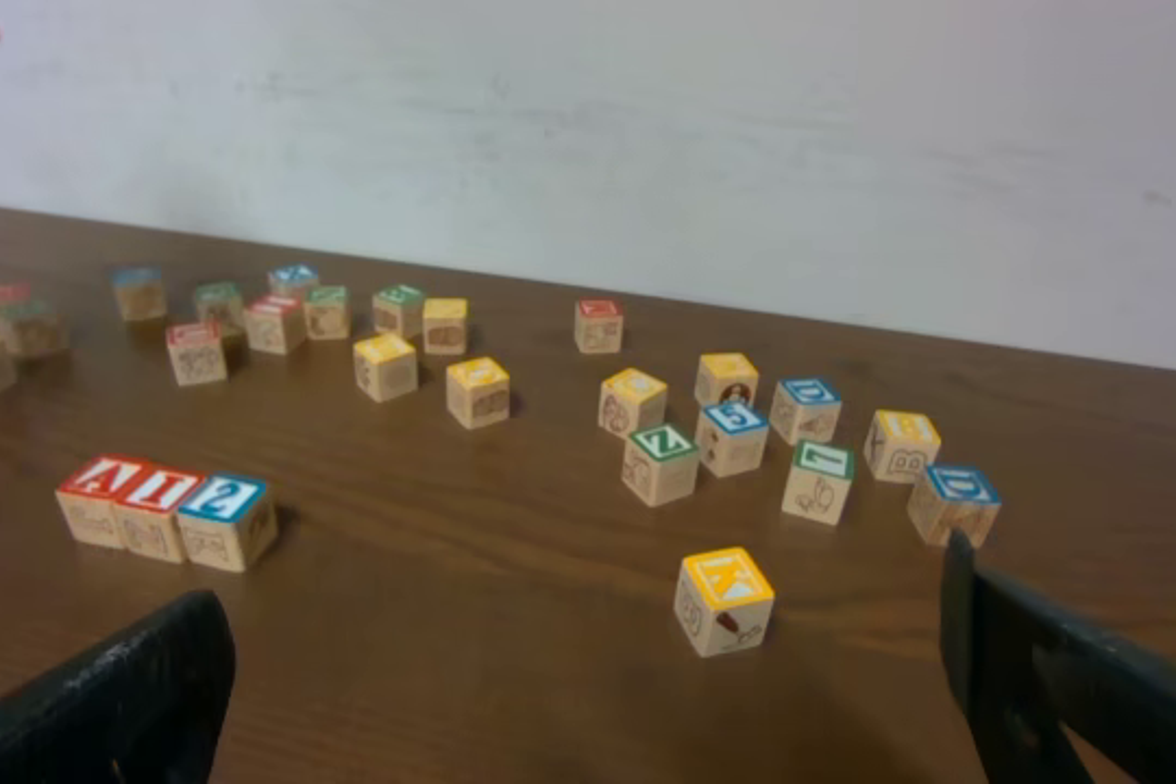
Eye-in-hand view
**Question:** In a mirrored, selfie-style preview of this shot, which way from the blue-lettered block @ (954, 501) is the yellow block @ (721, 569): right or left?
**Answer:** right

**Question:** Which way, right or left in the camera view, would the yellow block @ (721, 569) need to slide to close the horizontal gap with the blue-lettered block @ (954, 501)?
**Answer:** right

